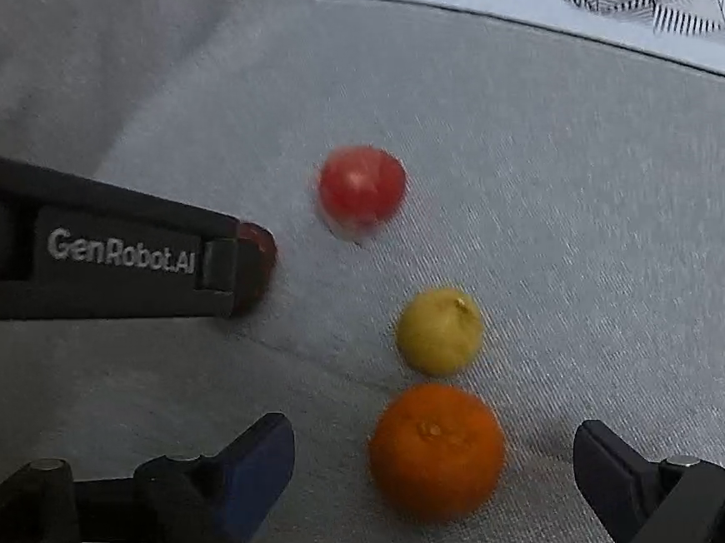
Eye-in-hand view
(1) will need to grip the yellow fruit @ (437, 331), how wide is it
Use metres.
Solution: Approximately 0.025 m
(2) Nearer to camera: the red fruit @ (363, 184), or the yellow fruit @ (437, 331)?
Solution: The yellow fruit
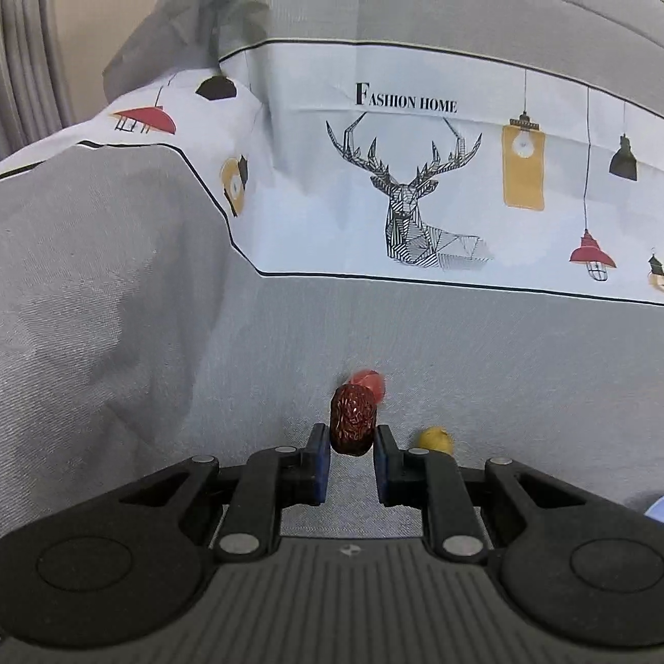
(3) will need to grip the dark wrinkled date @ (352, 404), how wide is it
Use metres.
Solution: Approximately 0.019 m
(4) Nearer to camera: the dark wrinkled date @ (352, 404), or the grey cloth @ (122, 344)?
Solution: The dark wrinkled date
